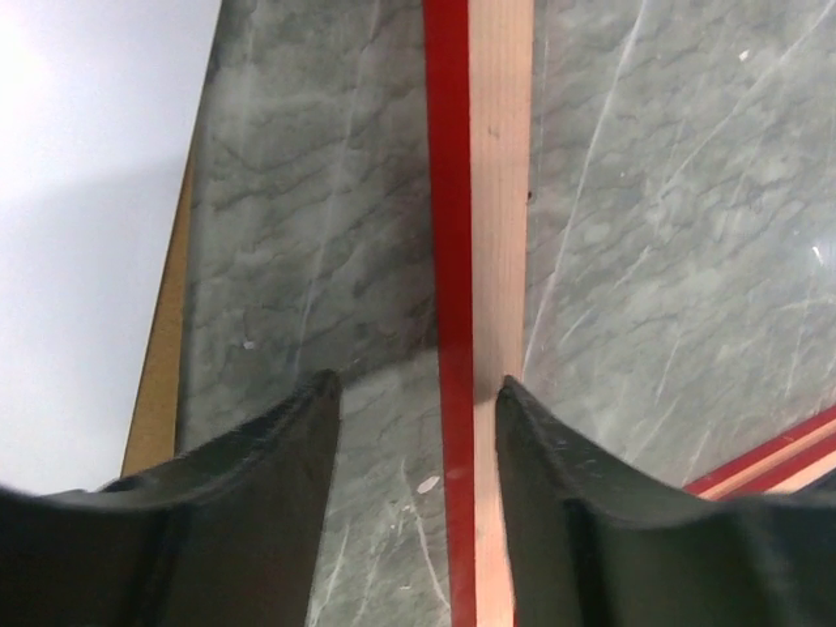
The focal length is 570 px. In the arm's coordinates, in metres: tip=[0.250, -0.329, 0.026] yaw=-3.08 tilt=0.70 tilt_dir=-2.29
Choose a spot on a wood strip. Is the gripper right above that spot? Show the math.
Wood strip: pixel (150, 443)
Where the gripper would land: (393, 361)
Error right in the picture: about -0.063 m
Error up in the picture: about -0.005 m
Picture right, in the arm's axes = (cos(yaw), sin(yaw)) = (cos(-3.08), sin(-3.08)) = (-0.998, -0.062)
Picture up, in the arm's axes = (-sin(yaw), cos(yaw)) = (0.062, -0.998)
Move = error right * picture right + error up * picture up = -0.063 * (-0.998, -0.062) + (-0.005) * (0.062, -0.998) = (0.063, 0.009) m
Target = tip + move = (0.250, -0.329) + (0.063, 0.009) = (0.313, -0.320) m
Length of the move = sqrt(0.063^2 + 0.009^2) = 0.064 m
Lined up (within 0.02 m)? 0.064 >= 0.02, so no
